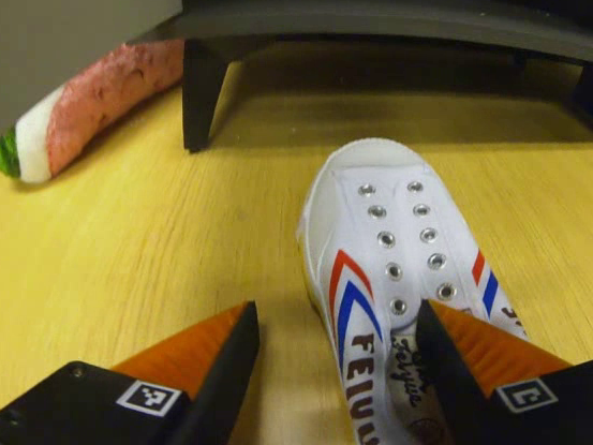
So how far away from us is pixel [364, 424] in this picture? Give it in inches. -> About 4.3 inches
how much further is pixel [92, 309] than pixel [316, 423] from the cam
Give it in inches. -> About 1.5 inches
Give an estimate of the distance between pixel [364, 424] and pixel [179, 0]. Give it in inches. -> About 10.1 inches
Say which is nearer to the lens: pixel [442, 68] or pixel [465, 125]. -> Pixel [465, 125]
